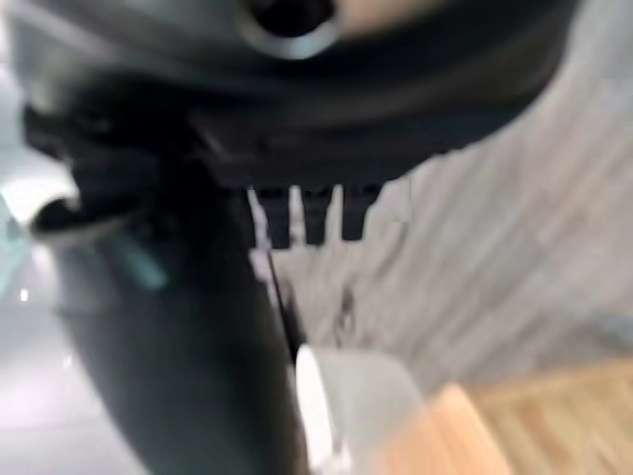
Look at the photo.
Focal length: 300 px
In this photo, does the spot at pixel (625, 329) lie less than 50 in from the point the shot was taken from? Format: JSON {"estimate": true}
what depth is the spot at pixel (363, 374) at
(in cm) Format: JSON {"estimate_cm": 110.5}
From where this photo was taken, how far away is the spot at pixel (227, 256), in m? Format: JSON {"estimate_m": 0.070}
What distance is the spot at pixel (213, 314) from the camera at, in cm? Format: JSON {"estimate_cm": 6.7}
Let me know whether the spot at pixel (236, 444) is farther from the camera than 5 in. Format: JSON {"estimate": false}
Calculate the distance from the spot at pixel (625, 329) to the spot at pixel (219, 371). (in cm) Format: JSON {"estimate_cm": 88.0}
